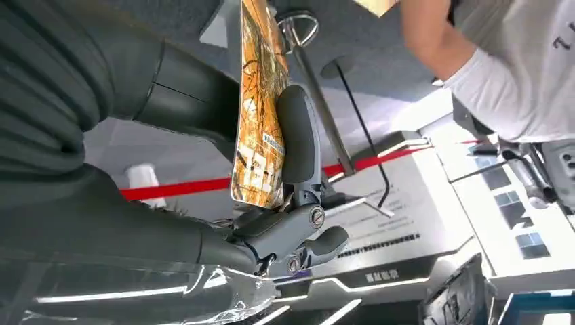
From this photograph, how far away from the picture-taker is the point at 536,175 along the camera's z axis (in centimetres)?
164.8

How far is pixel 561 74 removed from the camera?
0.58 m

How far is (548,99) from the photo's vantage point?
0.59 metres

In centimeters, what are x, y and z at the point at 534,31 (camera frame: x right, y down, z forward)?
(51.0, -27.6, 60.1)

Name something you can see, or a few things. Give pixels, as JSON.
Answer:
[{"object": "card", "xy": [259, 101]}]

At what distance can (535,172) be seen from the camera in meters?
1.65

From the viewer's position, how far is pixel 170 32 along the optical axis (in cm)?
141.2

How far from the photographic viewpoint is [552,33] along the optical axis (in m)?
0.58

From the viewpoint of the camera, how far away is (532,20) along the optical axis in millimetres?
604

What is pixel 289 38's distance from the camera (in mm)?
1701
